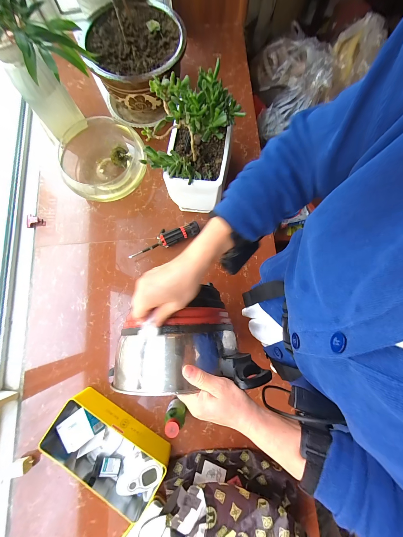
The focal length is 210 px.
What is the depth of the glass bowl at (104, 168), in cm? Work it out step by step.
Edges: (58, 157), (144, 157)
Physical span ≈ 25.3 cm
Span in the image = 144 − 58 = 86 px
Distance = focal length × physical span / span in the image = 210 × 25.3 / 86 = 61.8 cm
